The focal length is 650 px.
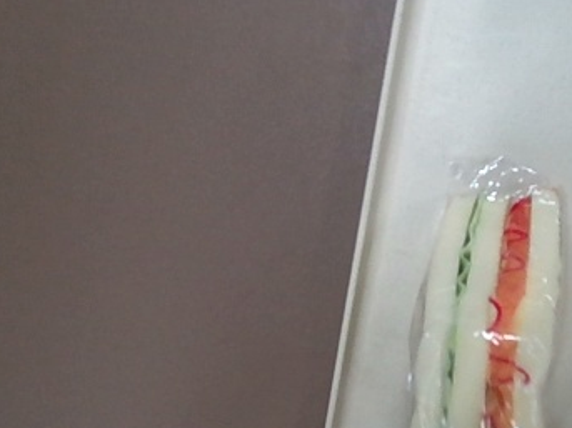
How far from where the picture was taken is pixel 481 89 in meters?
0.267

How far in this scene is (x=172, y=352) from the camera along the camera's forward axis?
336 millimetres

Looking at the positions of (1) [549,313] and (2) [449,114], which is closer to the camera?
(1) [549,313]

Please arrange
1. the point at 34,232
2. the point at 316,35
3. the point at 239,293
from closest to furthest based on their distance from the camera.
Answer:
the point at 316,35
the point at 239,293
the point at 34,232

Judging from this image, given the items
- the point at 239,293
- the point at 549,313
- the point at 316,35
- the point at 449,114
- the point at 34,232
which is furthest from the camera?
the point at 34,232

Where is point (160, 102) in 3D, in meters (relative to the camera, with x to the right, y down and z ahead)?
(-0.059, -0.053, 0.322)

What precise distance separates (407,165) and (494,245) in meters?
0.053

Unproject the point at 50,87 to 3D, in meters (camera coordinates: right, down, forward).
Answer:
(-0.118, -0.063, 0.343)

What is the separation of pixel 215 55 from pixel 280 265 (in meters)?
0.103

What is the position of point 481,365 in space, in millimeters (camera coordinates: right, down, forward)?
(75, 58, 237)

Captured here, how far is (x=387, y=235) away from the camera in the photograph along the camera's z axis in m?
0.287

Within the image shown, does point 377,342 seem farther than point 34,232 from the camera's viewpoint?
No

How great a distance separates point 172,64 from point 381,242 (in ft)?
0.429

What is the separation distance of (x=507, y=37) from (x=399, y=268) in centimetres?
10.8

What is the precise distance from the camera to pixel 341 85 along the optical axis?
29.1 cm

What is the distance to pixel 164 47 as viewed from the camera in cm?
31.8

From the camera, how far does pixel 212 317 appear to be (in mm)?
326

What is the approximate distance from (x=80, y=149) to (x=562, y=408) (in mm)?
265

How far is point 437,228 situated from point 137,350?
0.172 meters

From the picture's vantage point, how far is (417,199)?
28.1cm

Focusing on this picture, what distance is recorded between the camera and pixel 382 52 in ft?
0.930

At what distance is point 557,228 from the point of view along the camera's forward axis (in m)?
0.256

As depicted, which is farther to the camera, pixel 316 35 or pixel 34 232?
pixel 34 232
